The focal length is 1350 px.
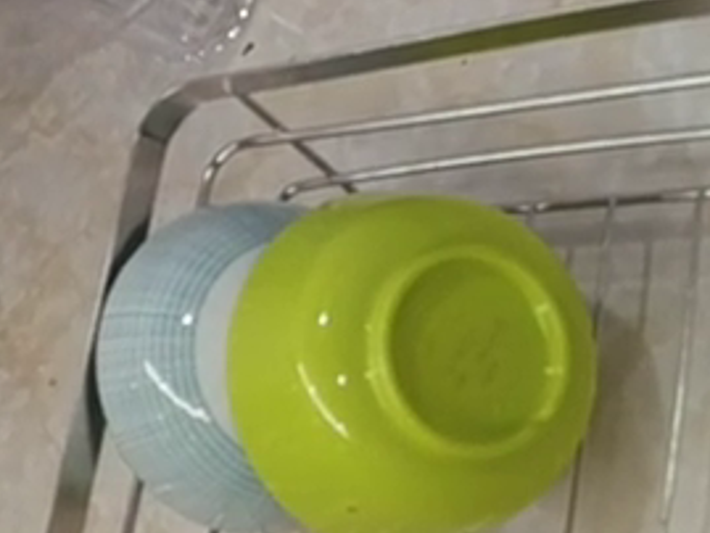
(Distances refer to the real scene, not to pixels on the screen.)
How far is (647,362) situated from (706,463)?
39mm

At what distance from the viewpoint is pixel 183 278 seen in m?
0.409

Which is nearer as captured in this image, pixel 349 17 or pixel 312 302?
pixel 312 302

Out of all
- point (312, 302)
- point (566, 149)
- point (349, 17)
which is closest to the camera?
point (312, 302)

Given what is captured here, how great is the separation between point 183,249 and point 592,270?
0.454 feet

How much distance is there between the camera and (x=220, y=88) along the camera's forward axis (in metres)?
0.433

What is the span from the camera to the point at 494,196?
489mm

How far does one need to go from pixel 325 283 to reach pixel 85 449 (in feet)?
0.352

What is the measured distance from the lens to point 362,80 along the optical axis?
0.550 meters

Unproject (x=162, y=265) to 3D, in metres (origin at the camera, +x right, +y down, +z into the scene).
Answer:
(-0.060, 0.000, 0.415)

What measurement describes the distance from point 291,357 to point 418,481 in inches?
1.90

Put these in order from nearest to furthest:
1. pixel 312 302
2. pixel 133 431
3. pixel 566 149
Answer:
pixel 312 302, pixel 133 431, pixel 566 149

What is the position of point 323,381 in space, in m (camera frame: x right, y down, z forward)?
(-0.008, 0.031, 0.362)

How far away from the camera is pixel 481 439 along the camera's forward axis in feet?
1.192

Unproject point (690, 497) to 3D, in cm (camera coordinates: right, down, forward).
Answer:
(10.2, 7.0, 40.5)

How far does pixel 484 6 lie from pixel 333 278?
0.192 metres

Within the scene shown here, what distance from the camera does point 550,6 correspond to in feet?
1.642

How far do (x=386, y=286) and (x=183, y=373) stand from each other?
0.247 ft

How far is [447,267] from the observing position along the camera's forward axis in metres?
0.369

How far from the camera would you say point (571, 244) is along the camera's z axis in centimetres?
46.2

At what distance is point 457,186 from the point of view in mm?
502
